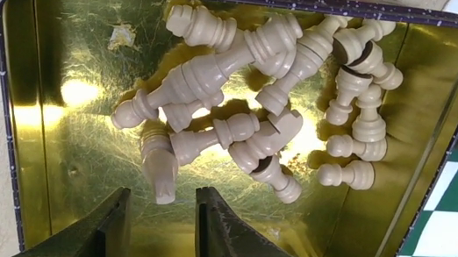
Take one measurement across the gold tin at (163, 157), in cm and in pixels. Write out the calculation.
Physical size: about 16.9 cm
Edge pixels: (8, 142), (432, 184)
Size in the image = sqrt((432 - 8)^2 + (184 - 142)^2) = 426 px
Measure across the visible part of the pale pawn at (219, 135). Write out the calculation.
Physical size: about 4.2 cm
Edge pixels: (173, 151), (258, 122)
Size in the image = sqrt((258 - 173)^2 + (151 - 122)^2) = 90 px
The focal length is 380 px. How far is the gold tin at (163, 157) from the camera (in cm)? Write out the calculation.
Depth = focal length * physical size / size in the image = 380 * 16.9 / 426 = 15.1 cm
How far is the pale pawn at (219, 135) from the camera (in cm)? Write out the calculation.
Depth = focal length * physical size / size in the image = 380 * 4.2 / 90 = 17.7 cm
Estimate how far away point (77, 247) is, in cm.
8.5
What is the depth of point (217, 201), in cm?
13.0
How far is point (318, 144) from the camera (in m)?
0.20
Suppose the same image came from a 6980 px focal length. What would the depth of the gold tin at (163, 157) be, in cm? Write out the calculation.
Depth = focal length * physical size / size in the image = 6980 * 16.9 / 426 = 276.9 cm
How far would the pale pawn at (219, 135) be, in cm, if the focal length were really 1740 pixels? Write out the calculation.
Depth = focal length * physical size / size in the image = 1740 * 4.2 / 90 = 81.2 cm
